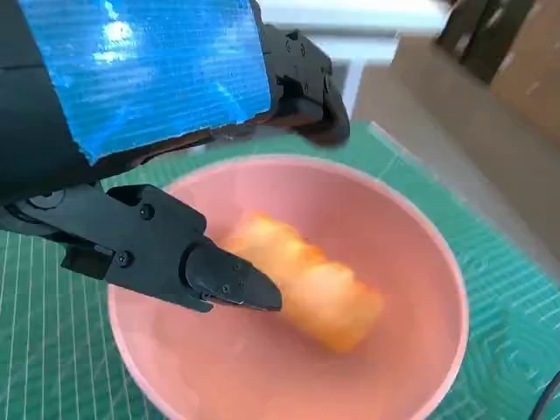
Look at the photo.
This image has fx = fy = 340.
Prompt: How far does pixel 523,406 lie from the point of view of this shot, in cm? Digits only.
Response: 24.0

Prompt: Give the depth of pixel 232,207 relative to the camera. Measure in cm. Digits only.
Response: 25.4

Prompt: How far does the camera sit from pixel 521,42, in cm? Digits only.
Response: 191.7

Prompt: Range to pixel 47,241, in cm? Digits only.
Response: 30.8

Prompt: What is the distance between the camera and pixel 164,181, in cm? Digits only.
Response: 38.2

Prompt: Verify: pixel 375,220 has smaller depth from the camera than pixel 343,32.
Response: Yep

